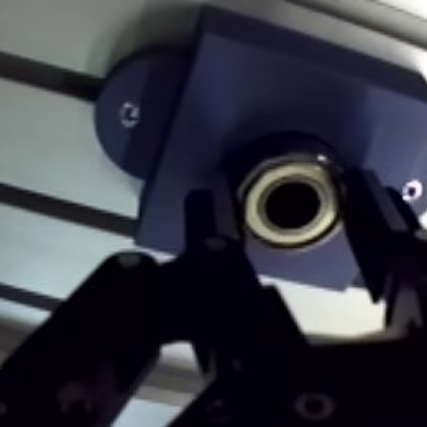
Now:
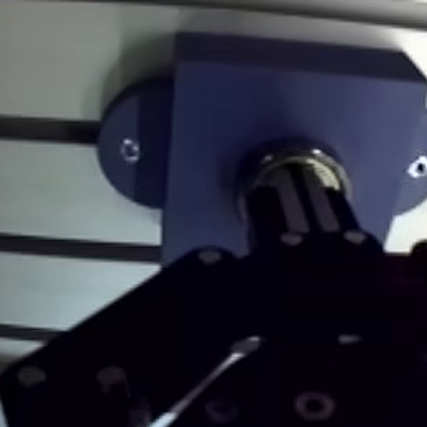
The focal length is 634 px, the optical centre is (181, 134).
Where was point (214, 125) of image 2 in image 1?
[226, 106]
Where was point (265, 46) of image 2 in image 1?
[290, 38]
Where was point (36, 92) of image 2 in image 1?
[44, 35]
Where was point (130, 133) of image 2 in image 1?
[133, 97]
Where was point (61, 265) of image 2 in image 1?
[27, 219]
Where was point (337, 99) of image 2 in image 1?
[354, 106]
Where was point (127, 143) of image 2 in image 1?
[127, 107]
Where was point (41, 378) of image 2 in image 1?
on the gripper
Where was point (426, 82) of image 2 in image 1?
out of view
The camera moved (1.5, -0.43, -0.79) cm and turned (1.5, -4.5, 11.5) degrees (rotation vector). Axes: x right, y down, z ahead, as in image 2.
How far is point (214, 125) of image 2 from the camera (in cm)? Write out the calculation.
Same point in image 1: (226, 106)
Lens distortion: small
Without the rotation = (226, 106) rotated by (-1.5, 4.5, -11.5) degrees = (271, 109)
Disparity in x = 271 - 214 = 57 px
Pixels from centre = 271 - 181 = 90 px
Depth = (focal length * move right - pixels from centre * move ahead) / disparity = (634 * 1.5 - 90 * (-0.79)) / 57 = (951 - (-71.1)) / 57 = 1022.1 / 57 = 17.9 cm
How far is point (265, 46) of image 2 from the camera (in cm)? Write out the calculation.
Same point in image 1: (290, 38)
Lens distortion: small
Without the rotation = (290, 38) rotated by (-1.5, 4.5, -11.5) degrees = (321, 28)
Disparity in x = 321 - 265 = 56 px
Pixels from centre = 321 - 181 = 140 px
Depth = (focal length * move right - pixels from centre * move ahead) / disparity = (634 * 1.5 - 140 * (-0.79)) / 56 = (951 - (-110.6)) / 56 = 1061.6 / 56 = 19.0 cm
